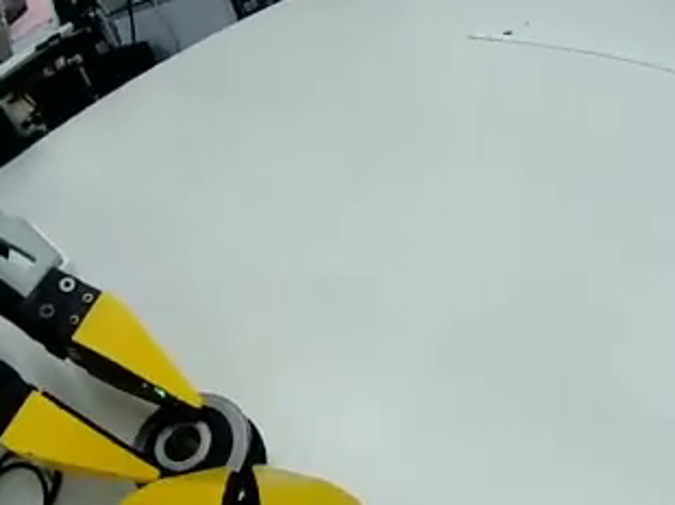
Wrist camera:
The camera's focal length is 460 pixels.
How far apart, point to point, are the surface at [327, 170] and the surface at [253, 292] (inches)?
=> About 3.8 inches.
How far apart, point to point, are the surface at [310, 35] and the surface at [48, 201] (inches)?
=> About 13.8 inches.
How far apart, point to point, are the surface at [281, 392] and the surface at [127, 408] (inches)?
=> About 2.6 inches.
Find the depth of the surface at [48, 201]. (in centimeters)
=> 34.5 centimeters or so.
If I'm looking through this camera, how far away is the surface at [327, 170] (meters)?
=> Depth: 0.264 meters.
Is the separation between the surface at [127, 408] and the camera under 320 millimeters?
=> yes
